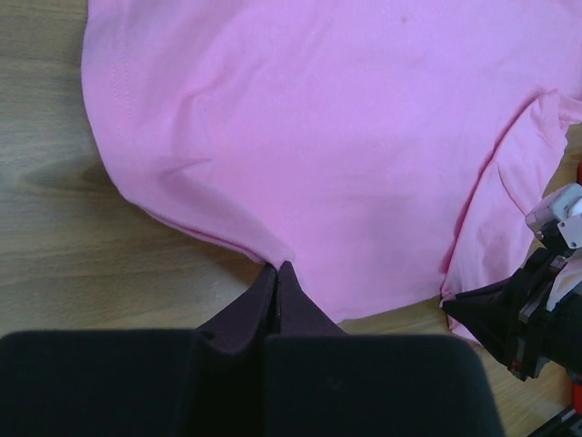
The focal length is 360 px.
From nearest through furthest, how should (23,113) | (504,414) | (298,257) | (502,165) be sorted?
(23,113) → (298,257) → (502,165) → (504,414)

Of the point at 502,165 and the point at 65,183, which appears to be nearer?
the point at 65,183

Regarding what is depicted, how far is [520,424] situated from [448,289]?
0.301 meters

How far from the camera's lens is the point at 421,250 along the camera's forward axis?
35.2 centimetres

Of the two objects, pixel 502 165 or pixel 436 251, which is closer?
pixel 436 251

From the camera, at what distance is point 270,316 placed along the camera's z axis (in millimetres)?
93

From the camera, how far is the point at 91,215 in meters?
0.207

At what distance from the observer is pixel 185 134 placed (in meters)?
0.227

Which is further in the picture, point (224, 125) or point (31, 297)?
point (224, 125)

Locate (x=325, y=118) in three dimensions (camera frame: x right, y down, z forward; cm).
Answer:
(2.5, -8.2, 28.2)

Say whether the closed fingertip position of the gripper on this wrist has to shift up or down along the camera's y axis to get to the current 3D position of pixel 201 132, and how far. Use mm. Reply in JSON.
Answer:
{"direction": "up", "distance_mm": 78}

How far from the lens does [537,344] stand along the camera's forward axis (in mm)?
271

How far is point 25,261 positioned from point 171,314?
88 millimetres

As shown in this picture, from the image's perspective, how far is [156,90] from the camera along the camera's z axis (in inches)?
8.63

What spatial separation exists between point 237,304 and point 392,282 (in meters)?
0.266

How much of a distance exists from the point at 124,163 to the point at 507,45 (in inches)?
16.43

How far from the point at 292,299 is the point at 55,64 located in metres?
0.192

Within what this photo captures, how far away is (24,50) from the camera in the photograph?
18.5 cm

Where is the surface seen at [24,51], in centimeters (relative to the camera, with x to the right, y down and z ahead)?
(-14.1, -9.0, 18.5)

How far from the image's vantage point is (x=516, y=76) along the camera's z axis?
1.325ft

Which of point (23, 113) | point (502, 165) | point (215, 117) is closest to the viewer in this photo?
point (23, 113)

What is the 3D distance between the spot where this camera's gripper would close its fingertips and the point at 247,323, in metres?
0.068

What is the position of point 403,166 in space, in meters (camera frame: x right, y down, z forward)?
(0.101, -0.052, 0.328)

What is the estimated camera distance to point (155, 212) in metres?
0.216

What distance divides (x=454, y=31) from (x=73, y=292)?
0.391 metres

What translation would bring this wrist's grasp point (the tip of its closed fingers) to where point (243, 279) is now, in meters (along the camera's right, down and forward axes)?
(-0.030, 0.022, 0.111)

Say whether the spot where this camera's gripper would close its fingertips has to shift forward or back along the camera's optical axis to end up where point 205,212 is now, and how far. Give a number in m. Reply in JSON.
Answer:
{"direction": "forward", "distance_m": 0.072}
